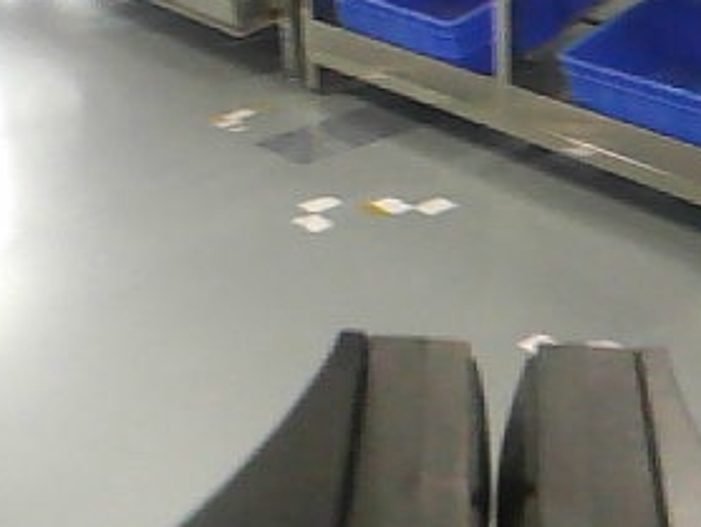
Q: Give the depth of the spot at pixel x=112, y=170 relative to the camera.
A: Approx. 2.49m
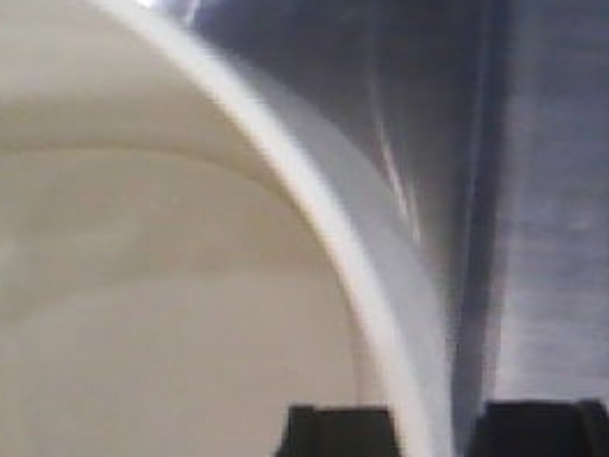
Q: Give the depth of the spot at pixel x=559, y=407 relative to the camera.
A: Approx. 0.11m
